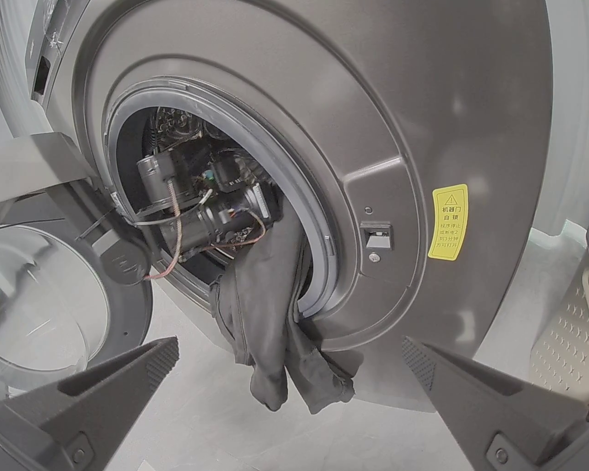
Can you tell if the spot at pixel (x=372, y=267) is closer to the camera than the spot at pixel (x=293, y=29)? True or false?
False

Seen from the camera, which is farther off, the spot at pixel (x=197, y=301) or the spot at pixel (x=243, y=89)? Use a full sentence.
As for the spot at pixel (x=197, y=301) and the spot at pixel (x=243, y=89), the farther away is the spot at pixel (x=197, y=301).

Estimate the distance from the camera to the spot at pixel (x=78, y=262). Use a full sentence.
From the viewpoint of this photo, the spot at pixel (x=78, y=262) is 29.8 cm away.

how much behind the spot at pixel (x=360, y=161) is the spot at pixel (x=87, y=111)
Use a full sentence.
Measured from the camera, the spot at pixel (x=87, y=111) sits behind the spot at pixel (x=360, y=161) by 7.8 cm.

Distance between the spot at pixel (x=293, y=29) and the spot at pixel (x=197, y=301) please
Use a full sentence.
Between the spot at pixel (x=293, y=29) and the spot at pixel (x=197, y=301), the distance is 46.1 cm.

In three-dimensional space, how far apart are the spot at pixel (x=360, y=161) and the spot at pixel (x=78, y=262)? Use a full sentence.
The spot at pixel (x=360, y=161) and the spot at pixel (x=78, y=262) are 43.1 cm apart.

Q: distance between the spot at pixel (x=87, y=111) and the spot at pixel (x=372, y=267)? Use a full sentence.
The real-world distance between the spot at pixel (x=87, y=111) and the spot at pixel (x=372, y=267) is approximately 36.8 cm.

